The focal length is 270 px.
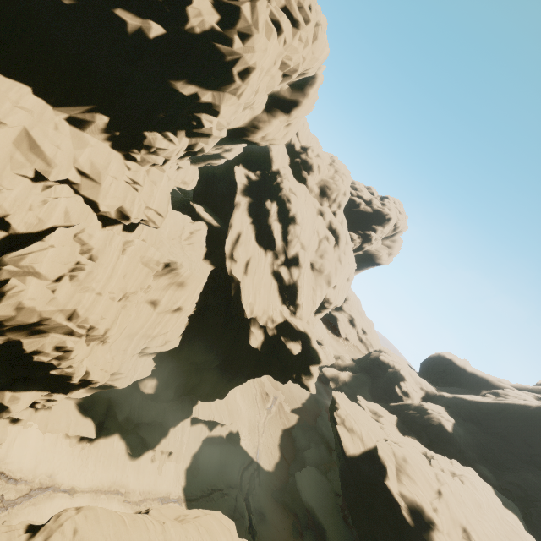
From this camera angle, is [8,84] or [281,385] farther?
[281,385]

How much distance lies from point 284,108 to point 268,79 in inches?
225

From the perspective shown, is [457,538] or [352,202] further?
[352,202]

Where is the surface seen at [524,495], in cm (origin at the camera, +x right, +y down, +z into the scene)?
(4167, 3696, 4438)

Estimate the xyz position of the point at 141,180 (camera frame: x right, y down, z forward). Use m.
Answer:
(-8.25, -5.76, 17.31)

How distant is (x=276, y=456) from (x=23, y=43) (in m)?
57.7

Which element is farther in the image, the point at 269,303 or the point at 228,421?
the point at 228,421

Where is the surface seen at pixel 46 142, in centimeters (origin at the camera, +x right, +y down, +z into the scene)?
(-1149, -658, 1391)

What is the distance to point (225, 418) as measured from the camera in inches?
1583

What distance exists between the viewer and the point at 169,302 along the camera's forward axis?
79.3 ft

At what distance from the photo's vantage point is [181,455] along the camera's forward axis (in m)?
34.2

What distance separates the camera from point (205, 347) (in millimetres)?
30844

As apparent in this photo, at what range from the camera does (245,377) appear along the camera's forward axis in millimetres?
34031

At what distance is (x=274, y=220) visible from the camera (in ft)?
120

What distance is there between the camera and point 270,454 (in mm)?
47719

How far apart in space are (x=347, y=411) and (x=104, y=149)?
4302 centimetres

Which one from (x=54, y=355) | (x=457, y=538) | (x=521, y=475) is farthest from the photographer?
(x=521, y=475)

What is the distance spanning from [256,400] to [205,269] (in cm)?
3772

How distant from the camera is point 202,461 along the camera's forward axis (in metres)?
36.5

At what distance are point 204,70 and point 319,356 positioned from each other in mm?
29534

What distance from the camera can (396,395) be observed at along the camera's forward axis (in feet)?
212

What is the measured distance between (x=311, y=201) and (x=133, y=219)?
32.1 meters

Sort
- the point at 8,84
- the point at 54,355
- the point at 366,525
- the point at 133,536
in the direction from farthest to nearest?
the point at 366,525, the point at 54,355, the point at 133,536, the point at 8,84
